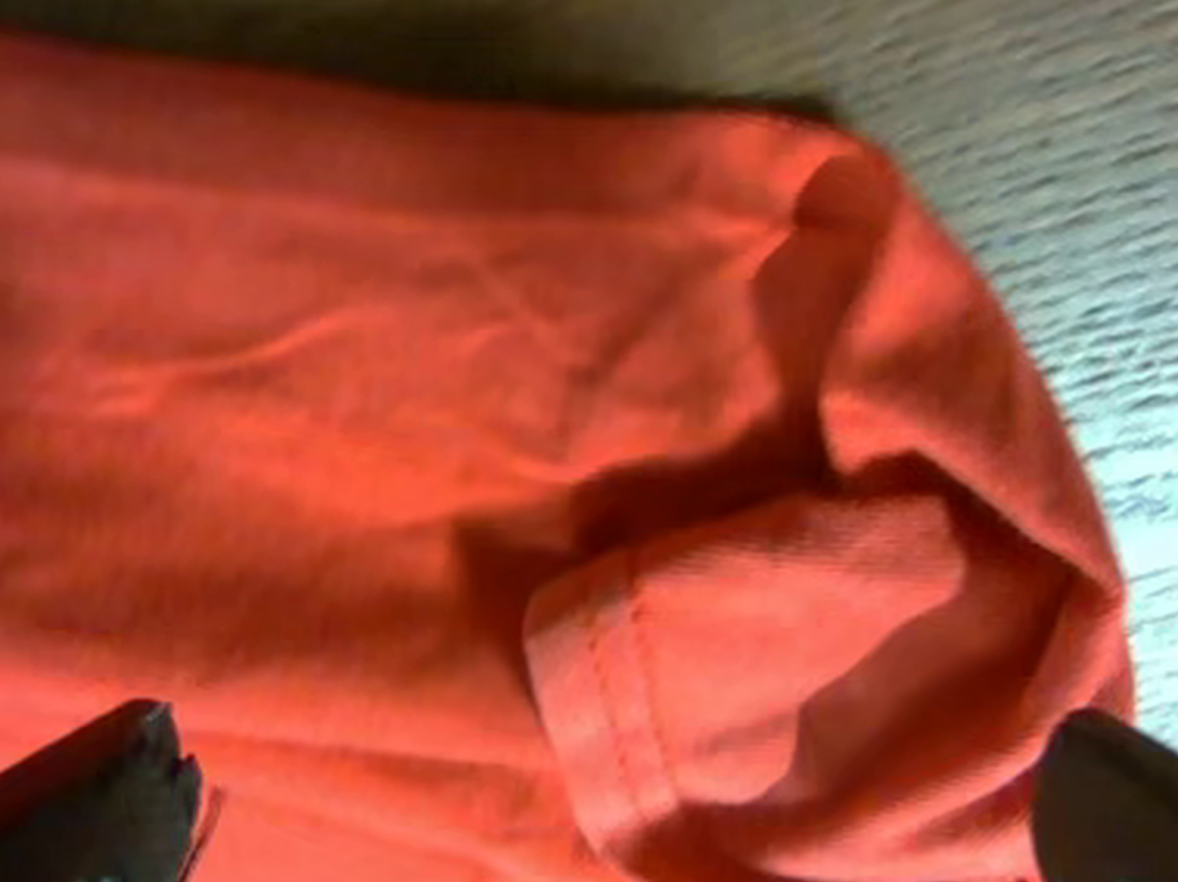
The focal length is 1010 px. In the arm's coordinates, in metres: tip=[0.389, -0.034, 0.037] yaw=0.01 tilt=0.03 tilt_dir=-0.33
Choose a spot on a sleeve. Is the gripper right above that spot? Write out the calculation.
Sleeve: pixel (815, 666)
Where the gripper would land: (602, 539)
Offset right in the picture ≈ 0.028 m
Offset up in the picture ≈ -0.017 m
Picture right, in the arm's axes = (cos(yaw), sin(yaw)) = (cos(0.01), sin(0.01)) = (1.000, 0.010)
Picture up, in the arm's axes = (-sin(yaw), cos(yaw)) = (-0.010, 1.000)
Move = offset right · picture right + offset up · picture up = 0.028 · (1.000, 0.010) + (-0.017) · (-0.010, 1.000) = (0.028, -0.017) m
New position = tip + move = (0.389, -0.034) + (0.028, -0.017) = (0.417, -0.051) m
Distance to move = √(0.028² + (-0.017)²) = 0.033 m
Lined up (within 0.02 m)? 0.033 ≥ 0.02, so no
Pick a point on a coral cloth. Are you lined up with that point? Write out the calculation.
Coral cloth: pixel (470, 439)
Where the gripper would land: (602, 539)
Offset right in the picture ≈ -0.017 m
Offset up in the picture ≈ 0.011 m
Picture right, in the arm's axes = (cos(yaw), sin(yaw)) = (cos(0.01), sin(0.01)) = (1.000, 0.010)
Picture up, in the arm's axes = (-sin(yaw), cos(yaw)) = (-0.010, 1.000)
Move = offset right · picture right + offset up · picture up = -0.017 · (1.000, 0.010) + 0.011 · (-0.010, 1.000) = (-0.017, 0.011) m
New position = tip + move = (0.389, -0.034) + (-0.017, 0.011) = (0.372, -0.023) m
Distance to move = √((-0.017)² + 0.011²) = 0.02025 m
Lined up (within 0.02 m)? 0.02025 ≥ 0.02, so no
